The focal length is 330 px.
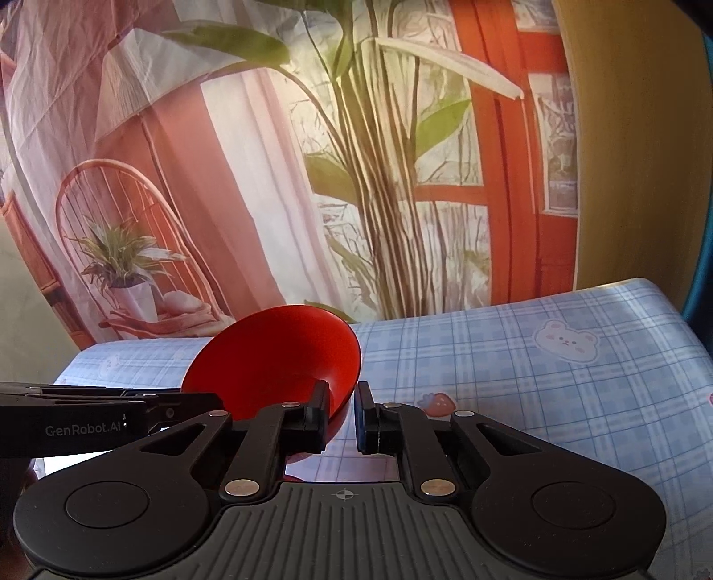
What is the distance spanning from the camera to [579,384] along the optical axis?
0.219m

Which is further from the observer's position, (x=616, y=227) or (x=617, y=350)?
(x=616, y=227)

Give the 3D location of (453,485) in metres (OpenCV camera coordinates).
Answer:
(0.022, 0.034, 0.056)

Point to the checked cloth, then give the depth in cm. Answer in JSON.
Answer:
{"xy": [513, 402], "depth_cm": 23.3}

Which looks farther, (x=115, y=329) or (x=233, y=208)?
(x=115, y=329)

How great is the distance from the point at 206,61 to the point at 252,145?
0.415 ft

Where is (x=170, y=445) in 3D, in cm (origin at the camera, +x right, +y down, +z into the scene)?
(-4.2, 3.3, 7.0)

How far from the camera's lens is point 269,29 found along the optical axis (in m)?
0.253

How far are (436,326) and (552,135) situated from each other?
0.778 ft

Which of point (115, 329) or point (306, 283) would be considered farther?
point (115, 329)

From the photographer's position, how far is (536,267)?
33.2 centimetres

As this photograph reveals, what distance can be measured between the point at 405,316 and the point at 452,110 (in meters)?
0.272

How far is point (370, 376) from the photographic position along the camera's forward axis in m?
0.304

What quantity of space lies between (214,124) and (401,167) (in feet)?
0.744

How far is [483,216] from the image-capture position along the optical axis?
0.323 metres

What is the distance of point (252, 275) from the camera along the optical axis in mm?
481

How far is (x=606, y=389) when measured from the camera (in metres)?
0.204

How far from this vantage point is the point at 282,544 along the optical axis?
1.68 inches
